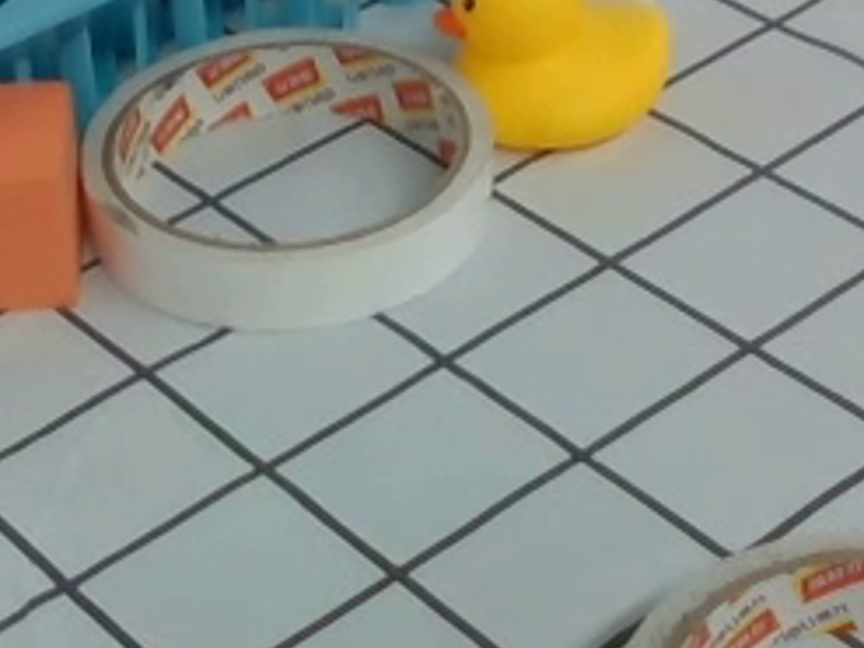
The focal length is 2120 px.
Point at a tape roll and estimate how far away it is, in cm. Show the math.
Location: (250, 288)
Endpoints: (85, 178), (491, 178)
Apparent size = 491 - 85 = 406 px
Physical size ~ 8.8 cm
Distance = focal length * physical size / apparent size = 2120 * 8.8 / 406 = 46.0 cm
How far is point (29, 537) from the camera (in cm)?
40.9
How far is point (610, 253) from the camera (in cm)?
46.3
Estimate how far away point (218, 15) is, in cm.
51.8
